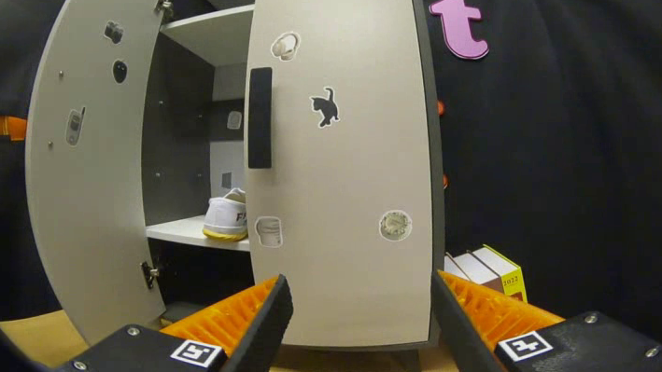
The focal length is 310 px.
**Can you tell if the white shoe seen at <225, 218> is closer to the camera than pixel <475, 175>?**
Yep.

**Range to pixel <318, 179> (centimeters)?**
Looking through the camera, pixel <318, 179> is about 39.6 cm away.

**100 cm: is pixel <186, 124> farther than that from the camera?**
Nope.

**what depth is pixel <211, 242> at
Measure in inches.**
The camera is separated from pixel <211, 242> by 18.8 in.

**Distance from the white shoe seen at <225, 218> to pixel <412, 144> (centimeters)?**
The real-world distance between pixel <412, 144> and the white shoe seen at <225, 218> is approximately 32.2 cm.

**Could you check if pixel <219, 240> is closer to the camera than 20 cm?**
Nope.

